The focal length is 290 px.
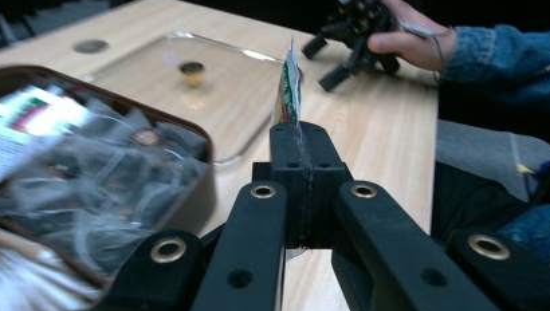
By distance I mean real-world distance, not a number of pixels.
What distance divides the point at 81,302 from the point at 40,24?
2.310 meters

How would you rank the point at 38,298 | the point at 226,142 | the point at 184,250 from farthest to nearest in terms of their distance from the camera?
the point at 226,142 > the point at 38,298 > the point at 184,250

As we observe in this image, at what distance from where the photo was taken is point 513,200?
1.281ft

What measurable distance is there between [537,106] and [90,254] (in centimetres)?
50.7

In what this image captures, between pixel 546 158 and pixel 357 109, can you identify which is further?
pixel 546 158

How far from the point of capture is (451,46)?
0.362m

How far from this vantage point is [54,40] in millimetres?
455

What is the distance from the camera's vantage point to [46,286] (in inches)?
6.64

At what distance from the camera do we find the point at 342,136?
0.347m

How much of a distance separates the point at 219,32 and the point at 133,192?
397 millimetres

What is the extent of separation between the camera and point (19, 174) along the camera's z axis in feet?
0.670

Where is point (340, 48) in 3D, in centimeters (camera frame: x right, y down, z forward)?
(11.6, -19.0, 51.7)

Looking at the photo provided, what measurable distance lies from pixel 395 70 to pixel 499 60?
132 millimetres

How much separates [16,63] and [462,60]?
23.51 inches

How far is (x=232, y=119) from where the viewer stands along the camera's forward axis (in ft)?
1.148

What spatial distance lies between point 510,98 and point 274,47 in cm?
35.1

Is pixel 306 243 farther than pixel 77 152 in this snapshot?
No

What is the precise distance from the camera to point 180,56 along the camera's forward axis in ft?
1.471

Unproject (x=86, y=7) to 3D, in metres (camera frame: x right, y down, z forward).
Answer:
(-1.279, -1.007, 1.962)

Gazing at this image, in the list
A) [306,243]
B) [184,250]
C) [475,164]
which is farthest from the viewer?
[475,164]

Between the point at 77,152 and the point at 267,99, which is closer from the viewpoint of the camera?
the point at 77,152

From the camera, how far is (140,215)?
199 millimetres

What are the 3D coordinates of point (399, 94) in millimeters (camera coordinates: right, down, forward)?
(182, -90, 425)
